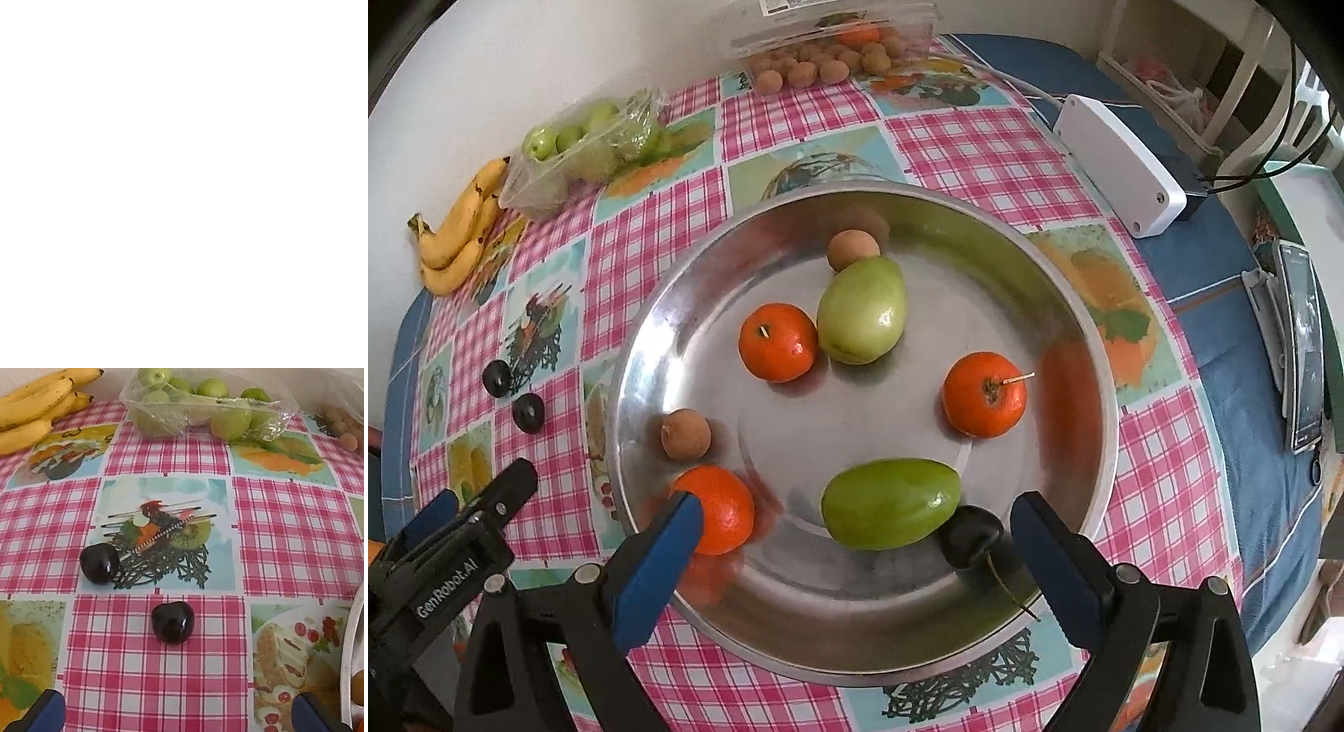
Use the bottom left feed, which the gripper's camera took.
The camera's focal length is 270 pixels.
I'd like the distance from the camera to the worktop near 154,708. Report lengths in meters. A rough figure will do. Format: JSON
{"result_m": 0.15}

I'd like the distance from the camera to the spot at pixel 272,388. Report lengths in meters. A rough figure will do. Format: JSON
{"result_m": 0.30}

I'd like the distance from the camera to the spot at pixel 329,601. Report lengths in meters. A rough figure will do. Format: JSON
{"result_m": 0.19}

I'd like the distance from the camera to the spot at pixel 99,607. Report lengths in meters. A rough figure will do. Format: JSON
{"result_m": 0.19}

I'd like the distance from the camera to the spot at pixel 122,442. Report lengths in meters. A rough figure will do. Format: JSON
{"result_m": 0.30}

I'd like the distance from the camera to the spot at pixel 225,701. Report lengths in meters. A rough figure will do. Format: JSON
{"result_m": 0.15}

